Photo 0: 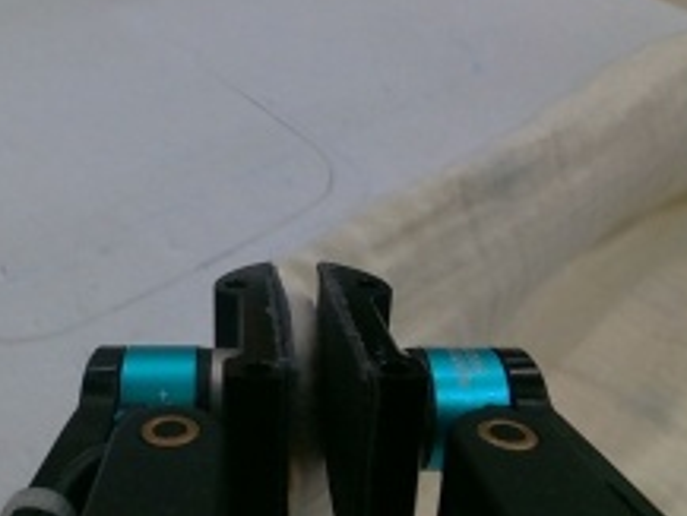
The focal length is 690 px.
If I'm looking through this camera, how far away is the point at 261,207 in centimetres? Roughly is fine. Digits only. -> 22
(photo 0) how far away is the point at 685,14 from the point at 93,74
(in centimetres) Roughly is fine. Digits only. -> 38
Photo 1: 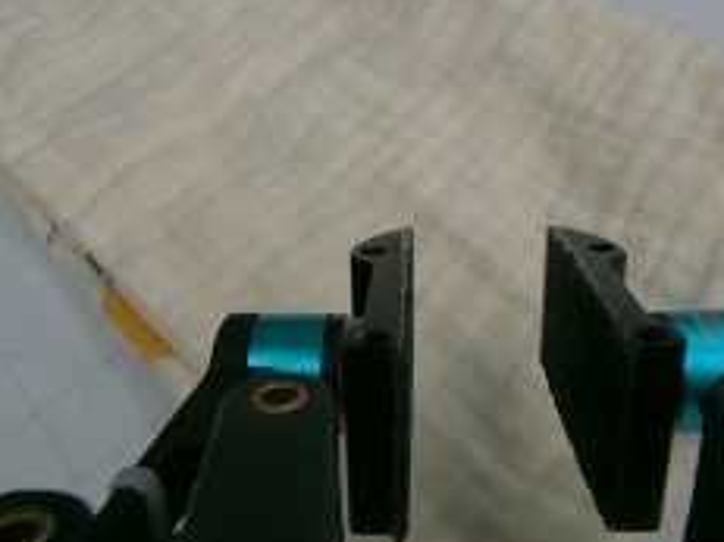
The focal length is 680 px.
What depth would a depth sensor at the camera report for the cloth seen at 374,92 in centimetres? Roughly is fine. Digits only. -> 19
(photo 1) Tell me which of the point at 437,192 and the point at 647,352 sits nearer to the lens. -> point at 647,352
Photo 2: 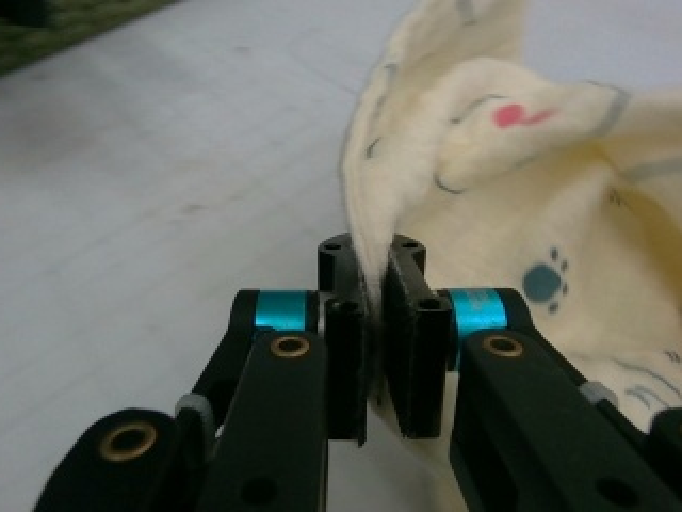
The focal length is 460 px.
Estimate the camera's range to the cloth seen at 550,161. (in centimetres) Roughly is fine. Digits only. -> 14
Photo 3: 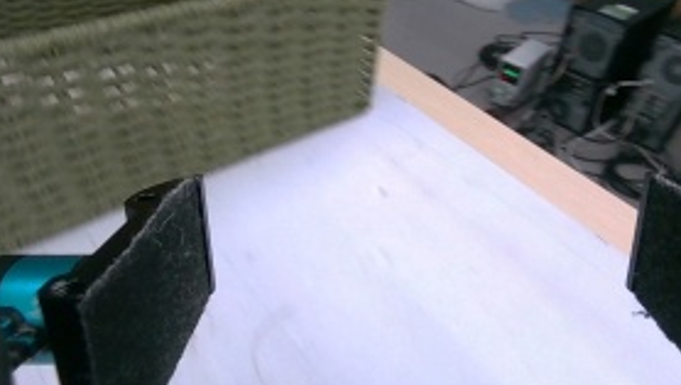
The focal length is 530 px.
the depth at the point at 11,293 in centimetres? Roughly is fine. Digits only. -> 7
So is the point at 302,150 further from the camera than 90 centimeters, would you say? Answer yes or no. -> No
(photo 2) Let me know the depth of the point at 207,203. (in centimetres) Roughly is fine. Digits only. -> 21
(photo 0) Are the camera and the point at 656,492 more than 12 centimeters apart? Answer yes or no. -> Yes
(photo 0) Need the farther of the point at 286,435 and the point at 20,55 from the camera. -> point at 20,55
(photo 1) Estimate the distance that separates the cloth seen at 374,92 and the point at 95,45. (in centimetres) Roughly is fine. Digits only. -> 9
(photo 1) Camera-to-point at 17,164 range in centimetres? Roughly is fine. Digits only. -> 19
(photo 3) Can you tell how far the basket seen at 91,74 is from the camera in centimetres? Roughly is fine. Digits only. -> 28
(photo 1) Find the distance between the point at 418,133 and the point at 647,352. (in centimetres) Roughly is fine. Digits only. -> 12
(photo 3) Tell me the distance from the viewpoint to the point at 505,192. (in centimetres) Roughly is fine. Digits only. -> 37
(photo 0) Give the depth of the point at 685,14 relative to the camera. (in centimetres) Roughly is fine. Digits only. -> 47
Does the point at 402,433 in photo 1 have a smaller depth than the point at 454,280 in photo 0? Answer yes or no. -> Yes
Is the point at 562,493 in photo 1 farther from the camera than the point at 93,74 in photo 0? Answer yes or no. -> No
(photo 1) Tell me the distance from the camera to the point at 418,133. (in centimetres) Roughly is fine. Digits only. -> 18
